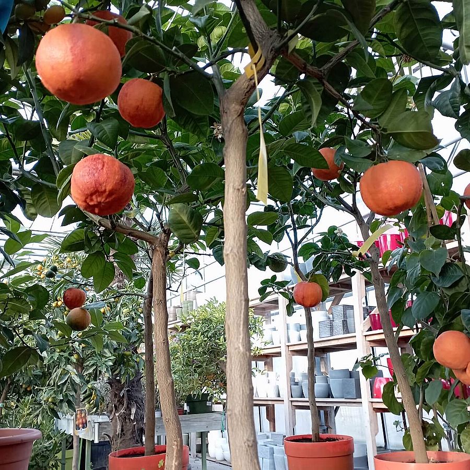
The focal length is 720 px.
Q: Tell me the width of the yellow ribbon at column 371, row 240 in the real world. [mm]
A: Best guess: 13 mm.
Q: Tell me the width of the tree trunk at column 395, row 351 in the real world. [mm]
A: Best guess: 24 mm.
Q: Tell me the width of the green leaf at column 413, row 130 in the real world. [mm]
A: Best guess: 63 mm.
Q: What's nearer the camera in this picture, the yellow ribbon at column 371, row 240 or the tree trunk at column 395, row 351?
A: The yellow ribbon is closest.
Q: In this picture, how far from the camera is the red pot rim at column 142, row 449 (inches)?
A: Approximately 80.4 in.
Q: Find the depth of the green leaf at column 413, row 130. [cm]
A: It's about 116.2 cm away.
